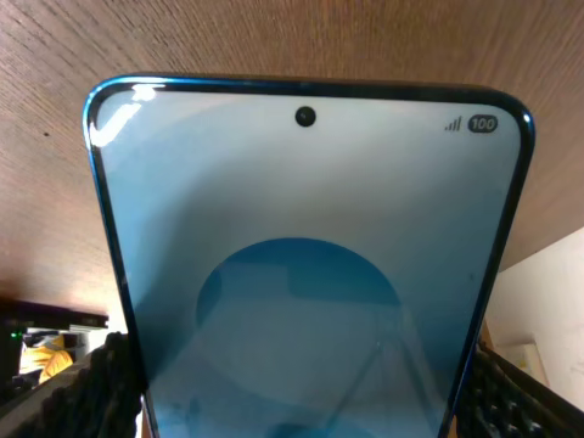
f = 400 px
please estimate depth for pixel x=522, y=248
In cm, please. Tell me briefly.

Somewhere near 58.3 centimeters.

How far away does pixel x=0, y=156 sit from the point where this was shot? In cm, please. Answer in a sentence.

Its depth is about 20.0 centimeters.

What's the camera's distance to pixel x=157, y=78? In cm, please. Tell me briefly.

Roughly 6.3 centimeters.

Tell me how far into the scene pixel x=494, y=391 sits, measured from the camera. In cm, please. Tell me briefly.

7.7 centimeters.

Pixel x=426, y=80: more than 40 centimeters from the lens or not? True or false?

false

How far does pixel x=189, y=78 lie from the point of view of this shot? In cm, please. Tell me briefly.

About 6.2 centimeters.

Guess how far pixel x=371, y=352 is from the lens. In cm, please. Answer in a sentence.

I'd estimate 8.3 centimeters.

